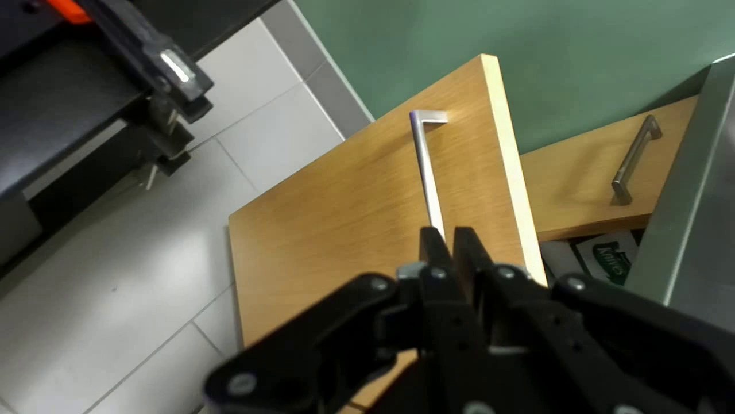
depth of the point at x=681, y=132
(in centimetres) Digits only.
56.4
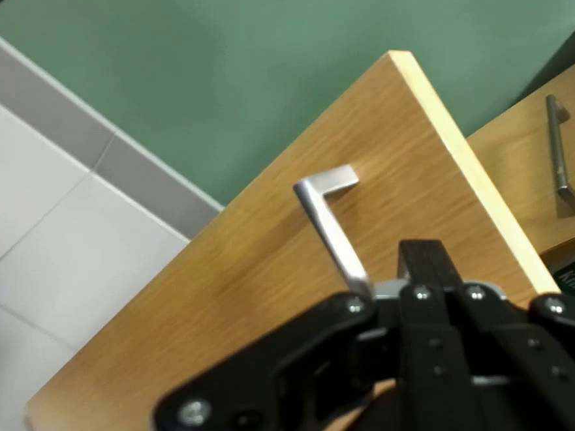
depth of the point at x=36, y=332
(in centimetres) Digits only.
78.8
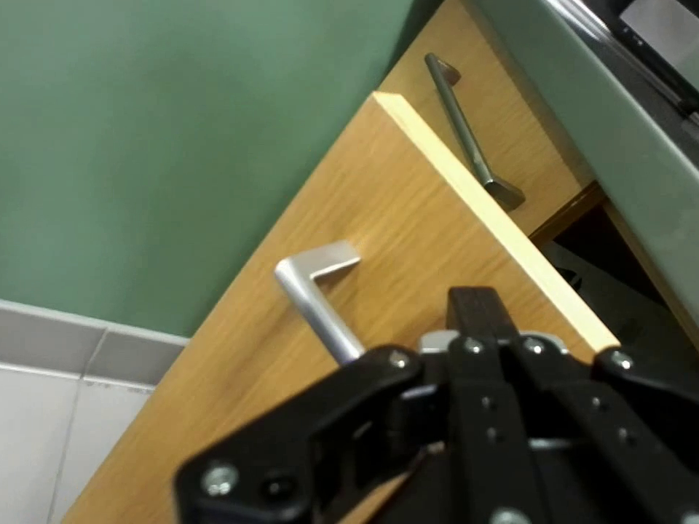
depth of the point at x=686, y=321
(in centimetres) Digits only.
22.5
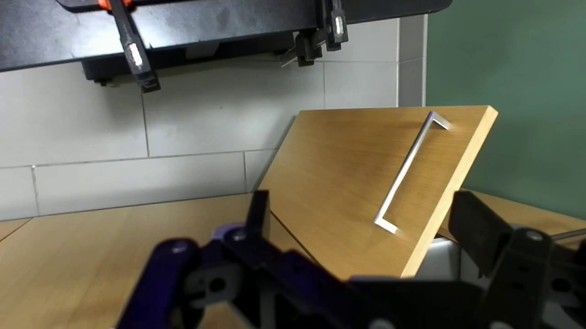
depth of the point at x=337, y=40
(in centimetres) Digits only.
32.2
